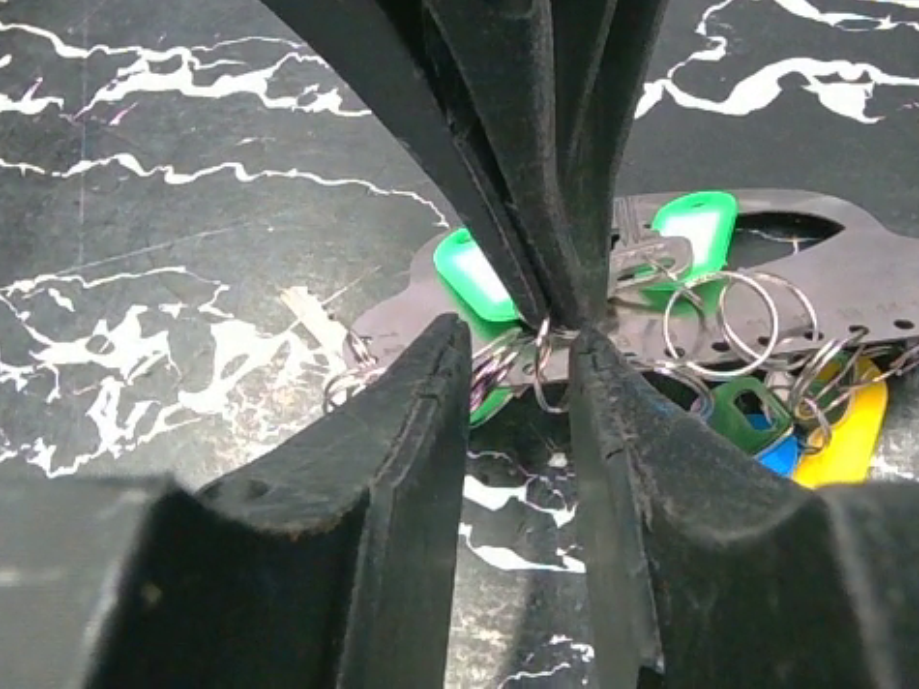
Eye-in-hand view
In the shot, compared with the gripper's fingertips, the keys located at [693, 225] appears higher.
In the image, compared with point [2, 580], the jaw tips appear higher.
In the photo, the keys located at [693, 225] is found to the right of the gripper.
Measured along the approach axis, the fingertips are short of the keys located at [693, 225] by 0.054 metres.
